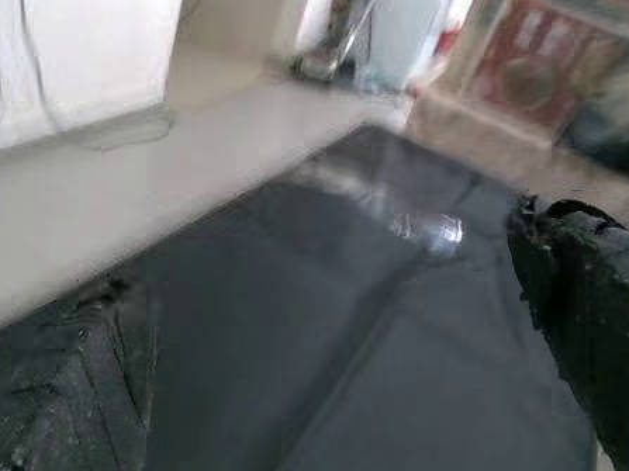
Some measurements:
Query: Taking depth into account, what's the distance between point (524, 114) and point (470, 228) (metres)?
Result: 0.499 meters.
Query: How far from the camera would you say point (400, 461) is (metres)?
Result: 0.276 meters.
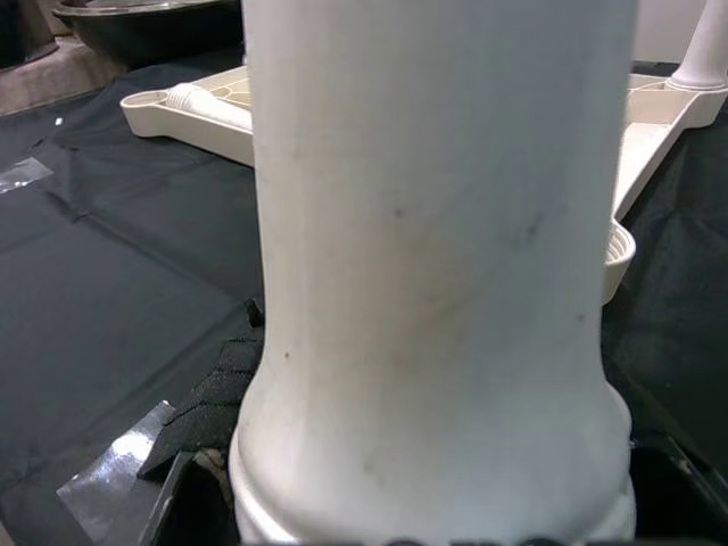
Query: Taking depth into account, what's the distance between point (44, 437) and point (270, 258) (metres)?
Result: 0.221 meters.
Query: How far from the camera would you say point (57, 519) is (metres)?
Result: 0.186 meters.
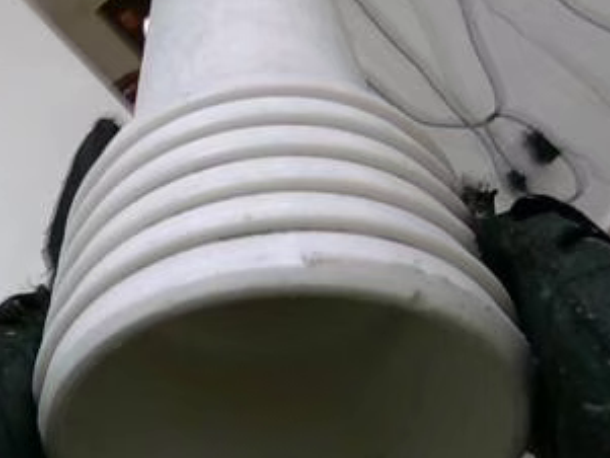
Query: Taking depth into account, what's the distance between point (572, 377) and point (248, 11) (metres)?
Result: 0.059 meters.
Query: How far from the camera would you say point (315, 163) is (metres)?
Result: 0.074 meters.
